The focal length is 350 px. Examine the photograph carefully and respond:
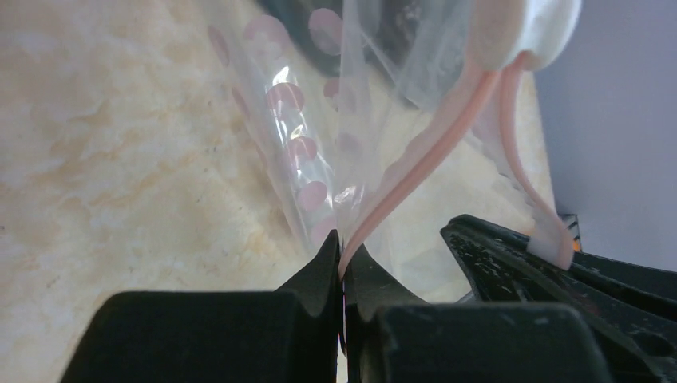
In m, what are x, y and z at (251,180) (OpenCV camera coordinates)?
(-0.082, -0.010, 0.308)

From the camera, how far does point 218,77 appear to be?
29.4cm

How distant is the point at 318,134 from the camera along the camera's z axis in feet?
1.148

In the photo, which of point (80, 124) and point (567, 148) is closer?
point (80, 124)

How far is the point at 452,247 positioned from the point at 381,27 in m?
0.301

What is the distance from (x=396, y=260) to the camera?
0.406 metres

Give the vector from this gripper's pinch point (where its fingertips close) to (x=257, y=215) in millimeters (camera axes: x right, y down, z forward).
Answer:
(-78, 2, 161)

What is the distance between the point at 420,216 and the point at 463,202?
88mm

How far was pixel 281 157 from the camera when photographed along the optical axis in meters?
0.324

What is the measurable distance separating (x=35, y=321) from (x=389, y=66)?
15.01 inches

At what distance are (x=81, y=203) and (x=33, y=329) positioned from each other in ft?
0.280

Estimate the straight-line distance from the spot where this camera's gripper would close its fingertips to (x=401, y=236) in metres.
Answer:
0.272

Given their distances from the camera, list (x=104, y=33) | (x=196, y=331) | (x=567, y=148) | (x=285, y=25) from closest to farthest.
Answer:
(x=196, y=331) < (x=104, y=33) < (x=285, y=25) < (x=567, y=148)

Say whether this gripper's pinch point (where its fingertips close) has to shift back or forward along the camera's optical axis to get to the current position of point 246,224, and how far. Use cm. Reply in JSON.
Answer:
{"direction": "forward", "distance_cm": 15.5}

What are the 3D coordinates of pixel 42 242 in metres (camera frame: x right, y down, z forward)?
(-0.200, 0.034, 0.226)

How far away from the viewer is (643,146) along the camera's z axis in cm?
56.4

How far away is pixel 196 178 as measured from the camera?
0.282 m

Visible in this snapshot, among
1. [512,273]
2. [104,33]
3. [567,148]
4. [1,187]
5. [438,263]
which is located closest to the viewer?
[512,273]

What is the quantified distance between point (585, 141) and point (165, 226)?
27.31 inches

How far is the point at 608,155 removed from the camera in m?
0.604

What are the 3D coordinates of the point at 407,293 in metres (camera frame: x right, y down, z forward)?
(0.015, 0.024, 0.082)

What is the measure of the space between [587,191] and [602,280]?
2.094ft

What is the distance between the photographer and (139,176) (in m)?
0.258

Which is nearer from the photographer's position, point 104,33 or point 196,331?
point 196,331

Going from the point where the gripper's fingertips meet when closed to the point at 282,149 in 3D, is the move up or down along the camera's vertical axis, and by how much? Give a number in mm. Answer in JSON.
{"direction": "up", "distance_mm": 59}

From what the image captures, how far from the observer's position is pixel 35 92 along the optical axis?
0.226 m

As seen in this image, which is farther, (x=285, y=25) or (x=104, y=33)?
(x=285, y=25)
